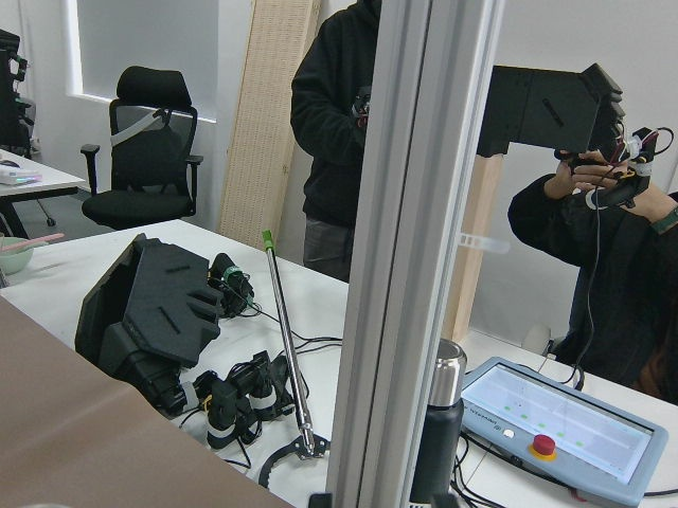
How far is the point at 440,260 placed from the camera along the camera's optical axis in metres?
0.294

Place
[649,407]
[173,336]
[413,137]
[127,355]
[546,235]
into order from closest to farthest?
[413,137] < [127,355] < [173,336] < [649,407] < [546,235]

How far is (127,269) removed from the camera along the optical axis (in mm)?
857

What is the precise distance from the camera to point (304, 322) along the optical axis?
3.449ft

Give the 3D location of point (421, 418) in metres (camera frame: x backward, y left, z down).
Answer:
(-0.351, -0.058, 0.119)

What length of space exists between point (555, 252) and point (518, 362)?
53.1 centimetres

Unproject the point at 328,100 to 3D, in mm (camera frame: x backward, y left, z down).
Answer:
(-1313, 31, -409)

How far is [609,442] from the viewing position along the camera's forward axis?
0.727 metres

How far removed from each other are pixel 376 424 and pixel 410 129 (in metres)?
0.206

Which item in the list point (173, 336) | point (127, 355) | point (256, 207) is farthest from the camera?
point (256, 207)

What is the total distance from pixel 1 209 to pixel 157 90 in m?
1.397

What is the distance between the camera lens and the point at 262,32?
2.487 m

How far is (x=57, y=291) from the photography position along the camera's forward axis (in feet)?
3.472

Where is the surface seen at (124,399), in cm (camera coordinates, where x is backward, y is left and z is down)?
(-60.1, 26.5, 18.1)

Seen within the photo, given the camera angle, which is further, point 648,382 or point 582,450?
point 648,382

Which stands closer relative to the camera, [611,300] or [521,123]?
[521,123]

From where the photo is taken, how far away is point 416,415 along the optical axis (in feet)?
1.118

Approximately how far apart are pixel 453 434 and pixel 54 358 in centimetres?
53.2

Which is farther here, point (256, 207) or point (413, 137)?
point (256, 207)

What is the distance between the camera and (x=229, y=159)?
8.872 ft

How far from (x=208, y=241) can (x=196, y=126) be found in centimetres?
179.6

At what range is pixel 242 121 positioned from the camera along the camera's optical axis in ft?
8.621

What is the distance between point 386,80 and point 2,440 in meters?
0.547
